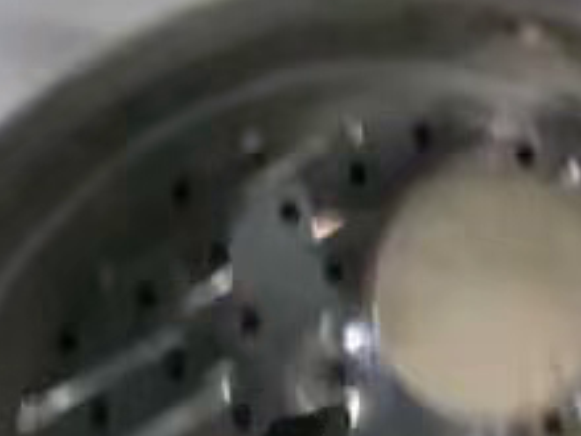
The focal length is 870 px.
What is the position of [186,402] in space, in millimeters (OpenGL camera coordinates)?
(-30, -56, -273)

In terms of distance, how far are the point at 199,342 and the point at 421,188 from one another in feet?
0.270

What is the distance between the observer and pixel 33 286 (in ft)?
0.875

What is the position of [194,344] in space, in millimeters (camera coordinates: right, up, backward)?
(-28, -38, -273)

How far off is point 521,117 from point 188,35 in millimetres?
117

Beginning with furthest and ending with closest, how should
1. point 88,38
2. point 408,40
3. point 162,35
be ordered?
point 88,38 → point 408,40 → point 162,35

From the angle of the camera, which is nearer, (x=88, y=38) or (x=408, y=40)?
(x=408, y=40)

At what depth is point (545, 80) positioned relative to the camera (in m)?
0.263

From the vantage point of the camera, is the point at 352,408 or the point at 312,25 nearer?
the point at 312,25

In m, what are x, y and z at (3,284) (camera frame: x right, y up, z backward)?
(-0.077, -0.018, -0.260)

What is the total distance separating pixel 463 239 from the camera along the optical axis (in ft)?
0.798

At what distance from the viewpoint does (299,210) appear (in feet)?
0.910

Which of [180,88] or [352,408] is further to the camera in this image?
[352,408]

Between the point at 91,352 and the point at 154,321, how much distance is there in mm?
20

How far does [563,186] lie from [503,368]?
65mm

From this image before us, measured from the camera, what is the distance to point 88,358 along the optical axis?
272 millimetres

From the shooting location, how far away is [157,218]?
0.907ft

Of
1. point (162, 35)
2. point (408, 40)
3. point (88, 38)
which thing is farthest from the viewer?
point (88, 38)

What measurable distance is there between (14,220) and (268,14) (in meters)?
0.084

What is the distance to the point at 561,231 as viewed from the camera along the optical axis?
0.796 ft

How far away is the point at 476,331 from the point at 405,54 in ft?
0.278

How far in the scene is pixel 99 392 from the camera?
27.1 cm

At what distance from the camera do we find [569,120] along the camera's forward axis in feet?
0.884
